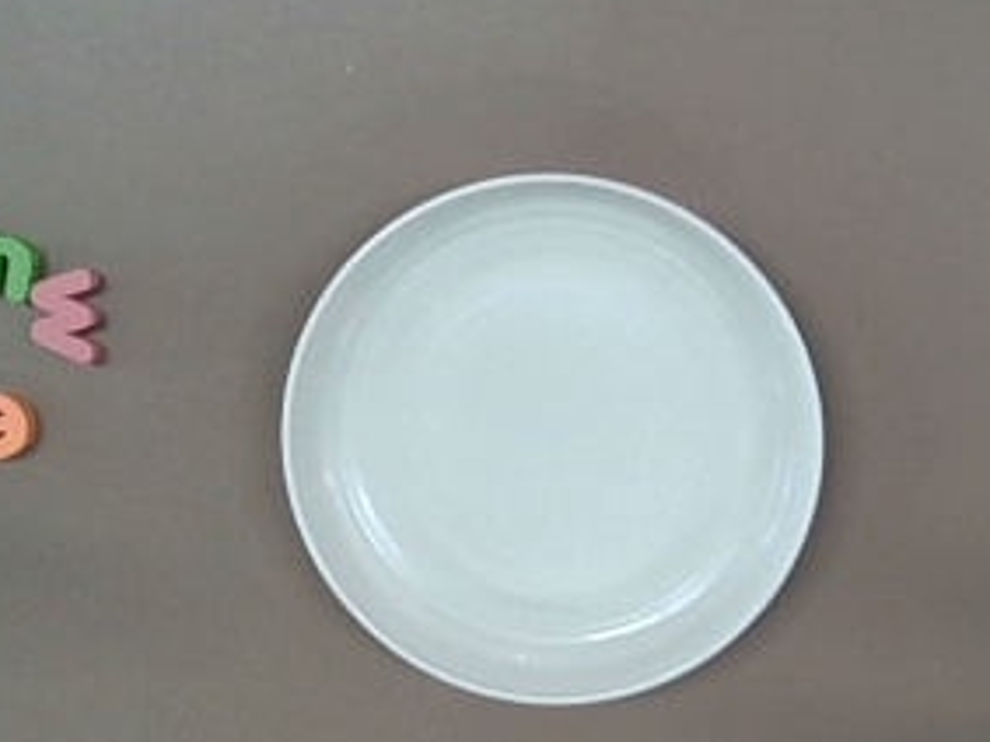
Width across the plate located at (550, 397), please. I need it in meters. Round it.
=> Best guess: 0.20 meters.
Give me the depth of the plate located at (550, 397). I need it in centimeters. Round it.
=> Roughly 51 centimeters.
